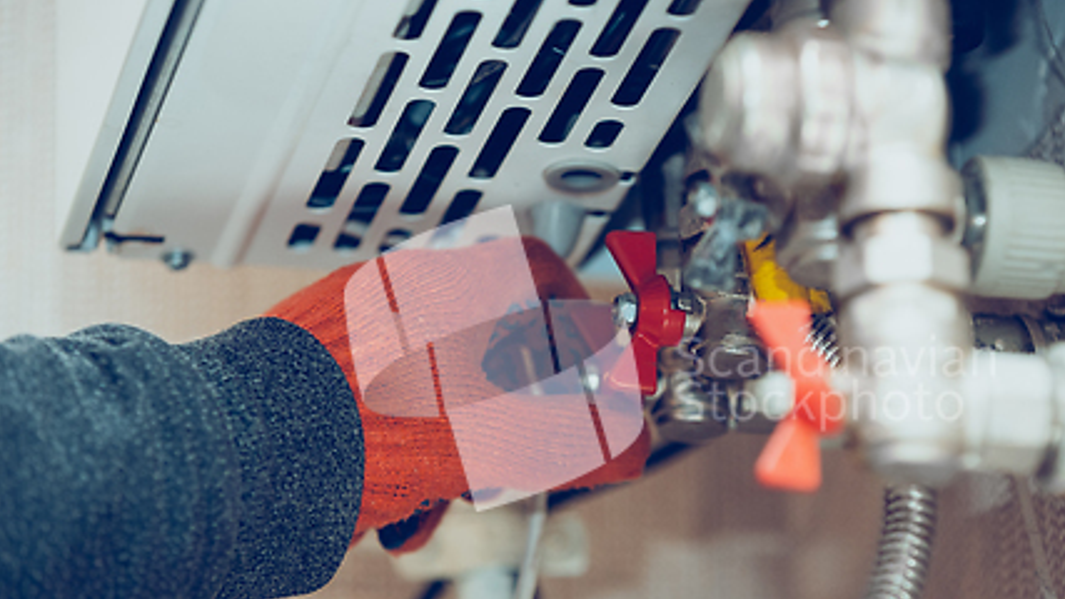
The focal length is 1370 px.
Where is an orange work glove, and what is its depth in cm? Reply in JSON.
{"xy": [462, 378], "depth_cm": 46.0}
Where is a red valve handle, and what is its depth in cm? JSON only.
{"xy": [806, 400], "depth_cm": 37.3}
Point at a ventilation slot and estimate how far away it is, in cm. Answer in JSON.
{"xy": [425, 1], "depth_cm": 41.7}
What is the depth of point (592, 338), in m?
0.488
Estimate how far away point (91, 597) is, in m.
0.362
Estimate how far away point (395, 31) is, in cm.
42.3
